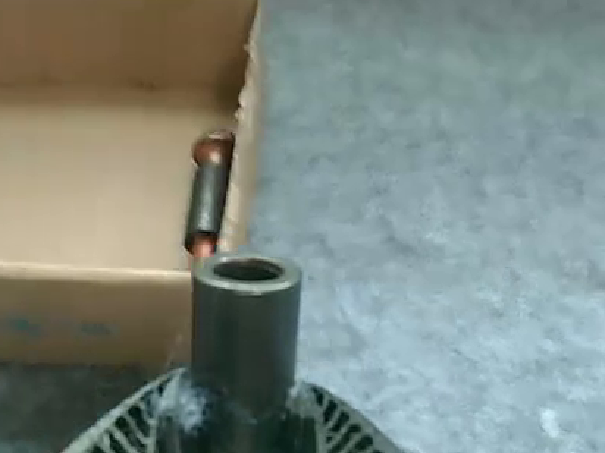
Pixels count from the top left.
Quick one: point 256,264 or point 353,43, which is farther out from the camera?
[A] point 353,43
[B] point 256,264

[A]

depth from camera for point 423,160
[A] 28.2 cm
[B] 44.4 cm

[A]

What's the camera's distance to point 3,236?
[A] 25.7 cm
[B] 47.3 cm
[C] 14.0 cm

[A]

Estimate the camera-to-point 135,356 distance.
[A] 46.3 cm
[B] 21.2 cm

[B]

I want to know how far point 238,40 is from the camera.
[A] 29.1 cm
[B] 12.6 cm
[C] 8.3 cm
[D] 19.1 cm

[A]

